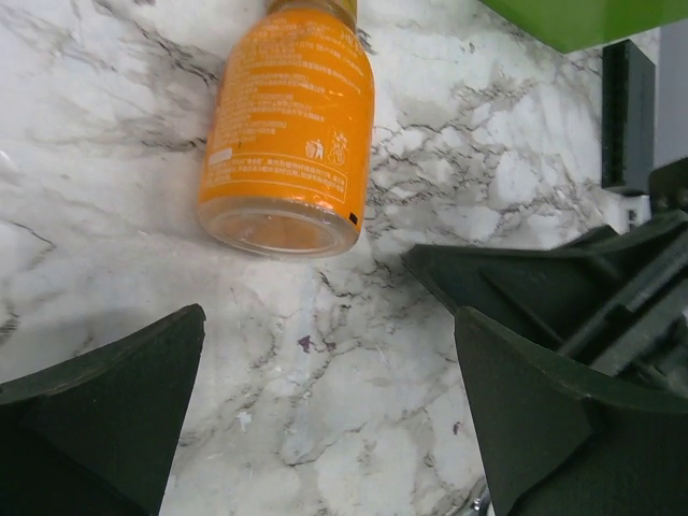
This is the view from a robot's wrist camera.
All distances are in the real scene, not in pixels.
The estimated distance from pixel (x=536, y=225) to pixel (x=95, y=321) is 0.35 m.
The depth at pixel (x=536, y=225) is 0.37 m.
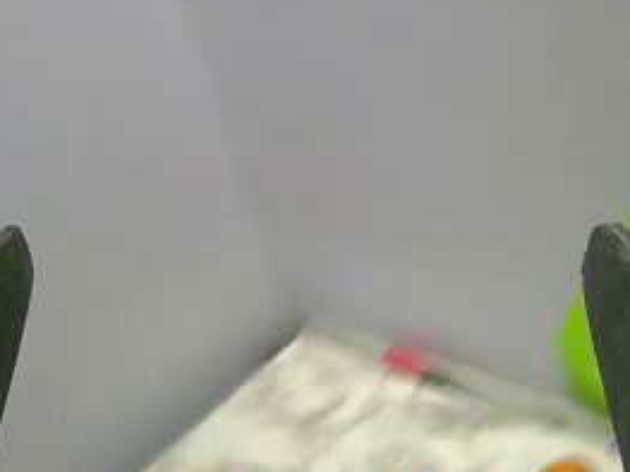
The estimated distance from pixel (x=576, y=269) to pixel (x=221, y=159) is 0.43 m.
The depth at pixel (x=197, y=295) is 1.07 m.
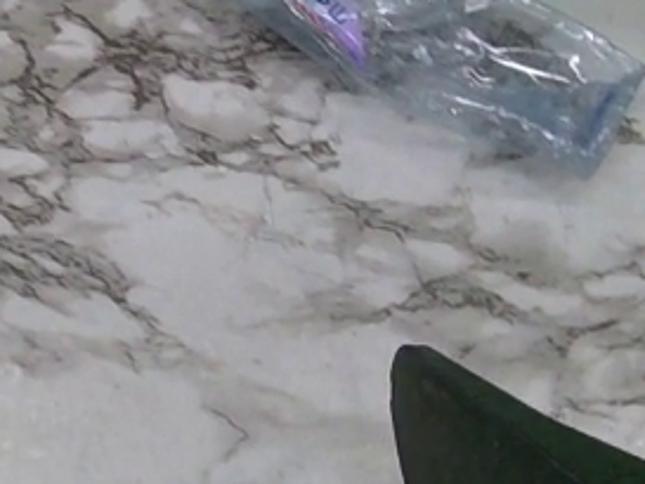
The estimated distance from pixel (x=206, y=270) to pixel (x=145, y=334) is 0.03 m.
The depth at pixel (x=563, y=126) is 0.34 m.
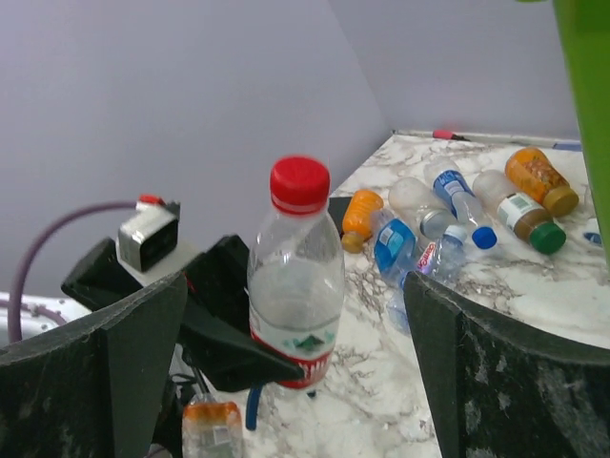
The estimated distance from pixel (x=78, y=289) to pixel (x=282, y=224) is 0.23 m.
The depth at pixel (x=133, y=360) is 0.10 m.
